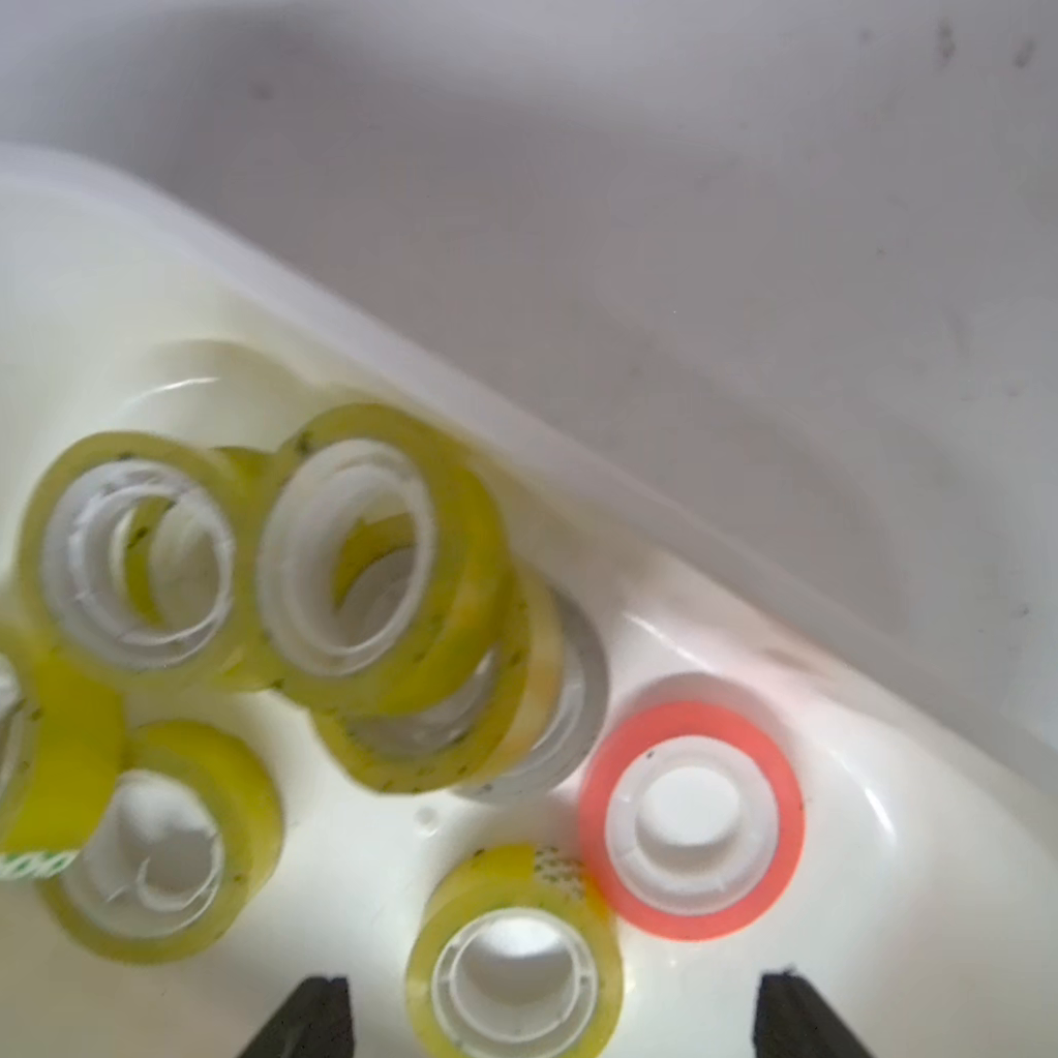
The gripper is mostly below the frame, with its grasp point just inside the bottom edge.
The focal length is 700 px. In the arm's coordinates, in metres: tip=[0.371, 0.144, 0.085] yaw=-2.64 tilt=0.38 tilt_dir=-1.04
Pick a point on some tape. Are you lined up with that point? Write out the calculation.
Tape: at (514, 967)
Spot straight below the gripper: (554, 806)
Error right in the picture ≈ -0.009 m
Error up in the picture ≈ -0.037 m
Picture right, in the arm's axes = (cos(yaw), sin(yaw)) = (cos(-2.64), sin(-2.64)) = (-0.877, -0.481)
Picture up, in the arm's axes = (-sin(yaw), cos(yaw)) = (0.481, -0.877)
Move = error right × picture right + error up × picture up = -0.009 × (-0.877, -0.481) + (-0.037) × (0.481, -0.877) = (-0.010, 0.037) m
New position = tip + move = (0.371, 0.144) + (-0.010, 0.037) = (0.361, 0.181) m
Distance to move = √((-0.010)² + 0.037²) = 0.038 m
Lined up (within 0.02 m)? 0.038 ≥ 0.02, so no
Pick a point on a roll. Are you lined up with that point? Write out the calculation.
Roll: at (10, 734)
Spot straight below the gripper: (554, 806)
Error right in the picture ≈ -0.118 m
Error up in the picture ≈ 0.019 m
Picture right, in the arm's axes = (cos(yaw), sin(yaw)) = (cos(-2.64), sin(-2.64)) = (-0.877, -0.481)
Picture up, in the arm's axes = (-sin(yaw), cos(yaw)) = (0.481, -0.877)
Move = error right × picture right + error up × picture up = -0.118 × (-0.877, -0.481) + 0.019 × (0.481, -0.877) = (0.113, 0.040) m
New position = tip + move = (0.371, 0.144) + (0.113, 0.040) = (0.484, 0.184) m
Distance to move = √(0.113² + 0.040²) = 0.120 m
Lined up (within 0.02 m)? 0.120 ≥ 0.02, so no
